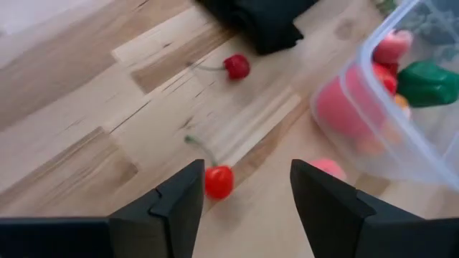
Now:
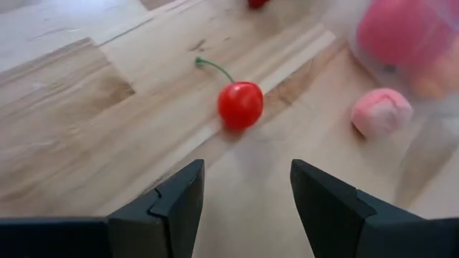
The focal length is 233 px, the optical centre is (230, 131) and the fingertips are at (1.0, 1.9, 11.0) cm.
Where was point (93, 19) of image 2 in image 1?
[102, 108]
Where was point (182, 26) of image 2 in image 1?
[173, 106]
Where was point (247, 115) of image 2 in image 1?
[223, 190]
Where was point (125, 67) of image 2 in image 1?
[130, 150]
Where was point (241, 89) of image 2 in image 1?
[218, 172]
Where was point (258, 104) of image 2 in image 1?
[231, 181]
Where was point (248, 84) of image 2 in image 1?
[224, 166]
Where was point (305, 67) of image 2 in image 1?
[273, 131]
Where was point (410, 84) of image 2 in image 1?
[355, 143]
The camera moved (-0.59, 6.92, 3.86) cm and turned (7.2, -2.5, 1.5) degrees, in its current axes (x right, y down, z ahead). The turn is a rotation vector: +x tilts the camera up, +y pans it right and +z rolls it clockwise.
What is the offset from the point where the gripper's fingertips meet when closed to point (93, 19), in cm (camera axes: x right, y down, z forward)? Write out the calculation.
Match in image 1: (102, 108)
Lens distortion: small
With the camera's turn undone = (102, 108) rotated by (-7.2, 2.5, -1.5) degrees = (115, 141)
Parallax in y = 141 - 19 = 122 px
Pixels from centre = 141 - 131 = 10 px
Depth = (focal length * move down - pixels from centre * move ahead) / parallax = (233 * 6.92 - 10 * 3.86) / 122 = (1612.36 - 38.6) / 122 = 1573.76 / 122 = 12.9 cm
Right of the camera ≈ -7.7 cm
Down from the camera ≈ -6.3 cm
From the fingertips = (right, down, depth) - fingertips = (-7.7, -6.3, 12.9) - (1.0, 1.9, 11.0) = (-8.7, -8.2, 1.9) cm
Between the fingers? no
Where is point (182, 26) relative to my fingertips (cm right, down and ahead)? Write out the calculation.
Match in image 1: (173, 106)
Lens distortion: small
With the camera's turn undone = (173, 106) rotated by (-7.2, 2.5, -1.5) degrees = (184, 137)
Parallax in y = 137 - 26 = 111 px
Pixels from centre = 137 - 131 = 6 px
Depth = (focal length * move down - pixels from centre * move ahead) / parallax = (233 * 6.92 - 6 * 3.86) / 111 = (1612.36 - 23.16) / 111 = 1589.2 / 111 = 14.3 cm
Right of the camera = (x - centre x) * depth / focal length = (182 - 230) * 14.3 / 233 = -2.9 cm
Down from the camera = (y - centre y) * depth / focal length = (26 - 131) * 14.3 / 233 = -6.4 cm
From the fingertips = (right, down, depth) - fingertips = (-2.9, -6.4, 14.3) - (1.0, 1.9, 11.0) = (-3.9, -8.3, 3.3) cm
Between the fingers? no
